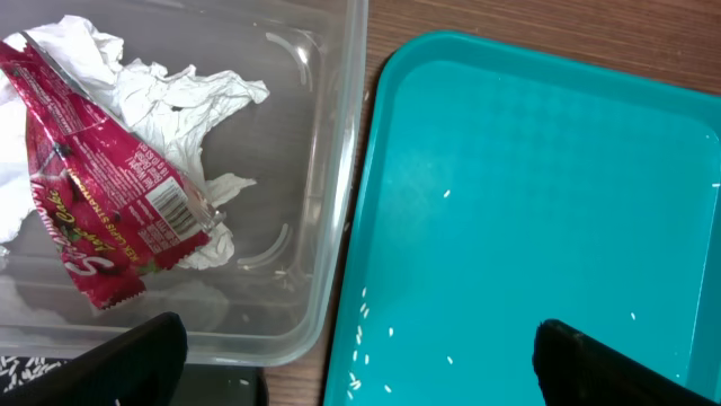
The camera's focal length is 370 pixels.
Input: does the red wrapper at x=101, y=203 fall within 0.07 metres of gripper tips
Answer yes or no.
Output: no
